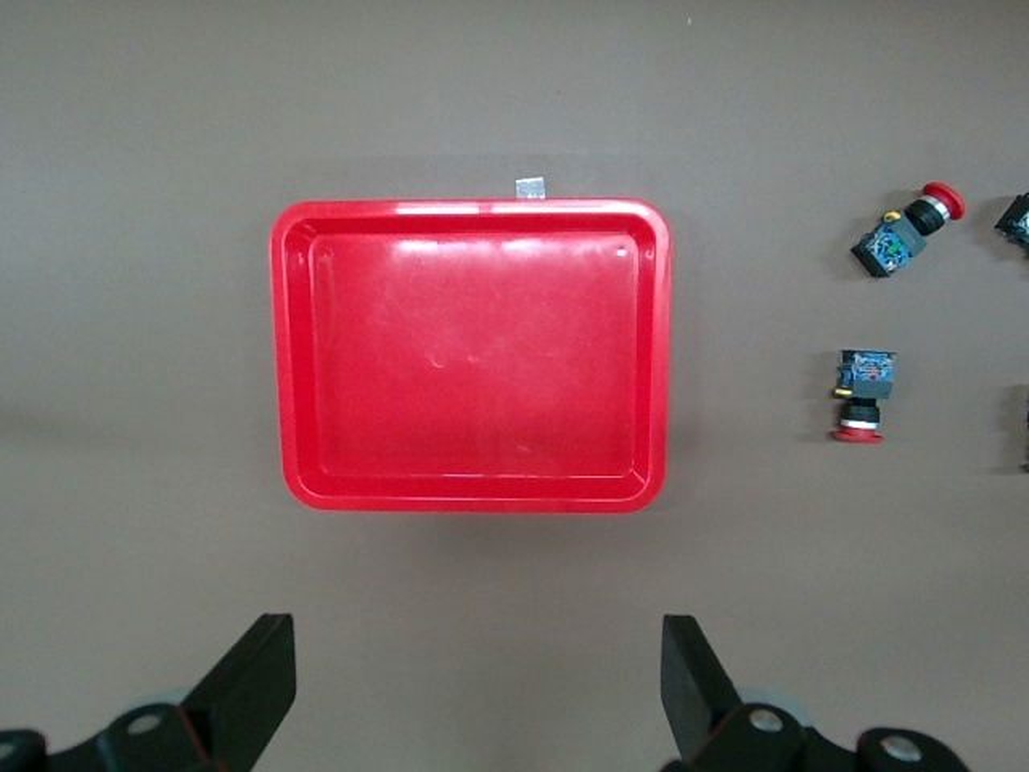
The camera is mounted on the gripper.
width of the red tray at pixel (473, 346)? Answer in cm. I'd estimate 33.1 cm.
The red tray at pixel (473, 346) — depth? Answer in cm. The depth is 54.8 cm.
